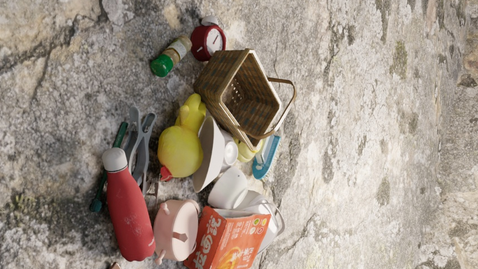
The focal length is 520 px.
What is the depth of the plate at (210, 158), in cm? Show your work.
Opposite edges: (209, 115), (198, 193)
Real size ≈ 17.5 cm
Size in the image = √((209 − 198)² + (193 − 115)²) = 79 px
Distance from the camera = focal length × real size ÷ size in the image = 520 × 17.5 ÷ 79 = 115.2 cm
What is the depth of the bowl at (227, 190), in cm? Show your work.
Opposite edges: (240, 169), (214, 208)
Real size ≈ 11.2 cm
Size in the image = √((240 − 214)² + (208 − 169)²) = 47 px
Distance from the camera = focal length × real size ÷ size in the image = 520 × 11.2 ÷ 47 = 123.9 cm
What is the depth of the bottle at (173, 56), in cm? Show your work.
Opposite edges: (188, 37), (153, 73)
Real size ≈ 10.9 cm
Size in the image = √((188 − 153)² + (73 − 37)²) = 50 px
Distance from the camera = focal length × real size ÷ size in the image = 520 × 10.9 ÷ 50 = 113.4 cm
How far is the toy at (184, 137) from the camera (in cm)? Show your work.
Opposite edges: (191, 94), (185, 177)
Real size ≈ 18.3 cm
Size in the image = √((191 − 185)² + (177 − 94)²) = 83 px
Distance from the camera = focal length × real size ÷ size in the image = 520 × 18.3 ÷ 83 = 114.7 cm
